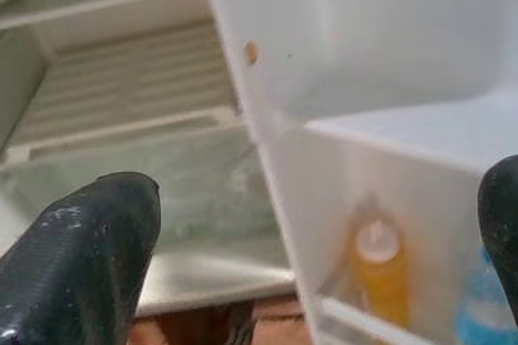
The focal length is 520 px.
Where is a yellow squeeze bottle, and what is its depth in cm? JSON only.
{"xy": [380, 264], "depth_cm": 48.9}
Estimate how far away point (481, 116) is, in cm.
32.8
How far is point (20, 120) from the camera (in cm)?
71.5
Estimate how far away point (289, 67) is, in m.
0.362
